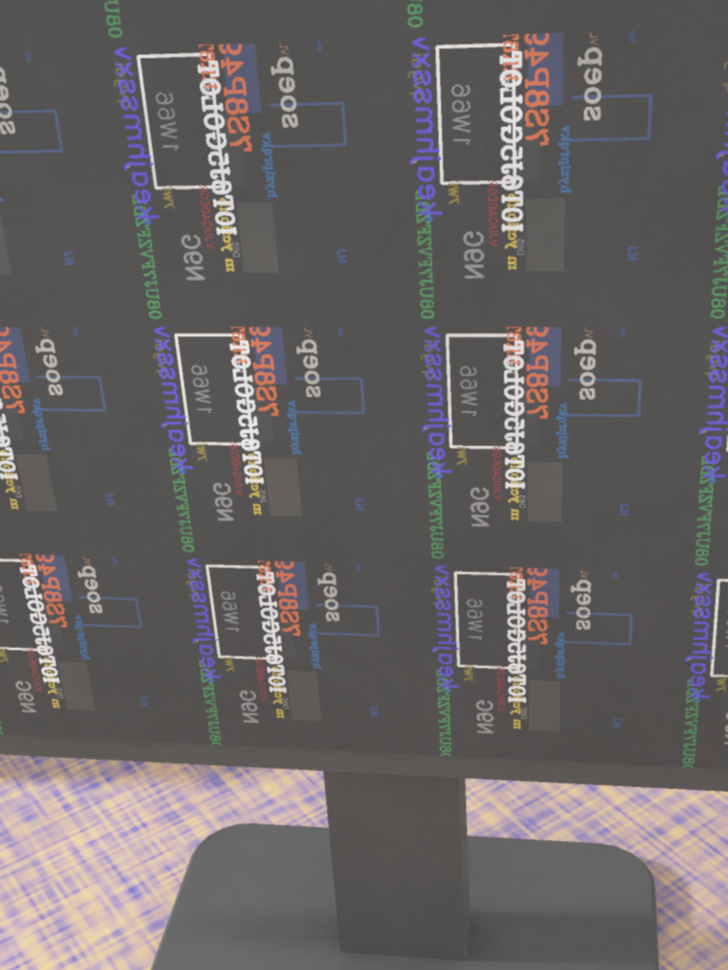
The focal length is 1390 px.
When you look at this picture and think about how far things are from the camera, which would you say is nearer, point (100, 495) or point (192, 22)?
=> point (192, 22)
Give the depth of point (671, 610) relative to the camera. Use metres.
=> 0.490 m
Can you tell how far point (473, 813) is from the camera? Use metres.
=> 0.698 m
Which is closer to where the photo was taken from, point (684, 817) or point (404, 430)?
=> point (404, 430)
